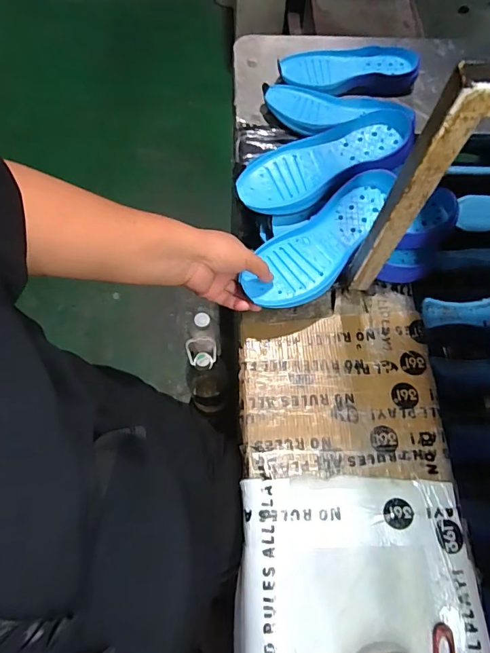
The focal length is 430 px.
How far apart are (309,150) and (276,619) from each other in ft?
1.837

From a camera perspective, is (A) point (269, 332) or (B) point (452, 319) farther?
(B) point (452, 319)

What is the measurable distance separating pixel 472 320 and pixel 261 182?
38.3cm

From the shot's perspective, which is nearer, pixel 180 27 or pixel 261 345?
pixel 261 345

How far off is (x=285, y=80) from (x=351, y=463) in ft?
2.033

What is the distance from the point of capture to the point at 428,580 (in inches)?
18.15

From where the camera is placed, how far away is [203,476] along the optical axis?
489mm

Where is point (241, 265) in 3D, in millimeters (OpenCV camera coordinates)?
(-4, -68, 480)

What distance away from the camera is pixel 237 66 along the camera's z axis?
2.500ft

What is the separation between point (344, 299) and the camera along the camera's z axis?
0.580 m

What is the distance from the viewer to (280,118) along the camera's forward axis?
0.688 m

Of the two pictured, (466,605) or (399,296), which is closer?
(466,605)

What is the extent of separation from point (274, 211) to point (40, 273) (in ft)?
0.979

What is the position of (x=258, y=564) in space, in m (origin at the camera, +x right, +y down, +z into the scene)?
(0.014, 0.254, 0.460)

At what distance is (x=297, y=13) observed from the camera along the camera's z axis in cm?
140.9

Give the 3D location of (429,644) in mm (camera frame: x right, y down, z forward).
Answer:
(189, 325, 441)

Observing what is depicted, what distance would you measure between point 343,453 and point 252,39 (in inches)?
29.06

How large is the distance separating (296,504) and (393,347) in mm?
235

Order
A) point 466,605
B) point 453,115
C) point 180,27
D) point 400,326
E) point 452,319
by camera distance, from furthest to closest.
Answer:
point 180,27 > point 452,319 > point 400,326 > point 466,605 > point 453,115

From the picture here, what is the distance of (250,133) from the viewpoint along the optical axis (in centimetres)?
69.4

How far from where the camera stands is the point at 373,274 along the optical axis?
1.689 ft

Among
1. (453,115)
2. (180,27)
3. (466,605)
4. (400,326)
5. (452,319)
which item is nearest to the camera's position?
(453,115)

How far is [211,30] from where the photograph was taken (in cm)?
185.1
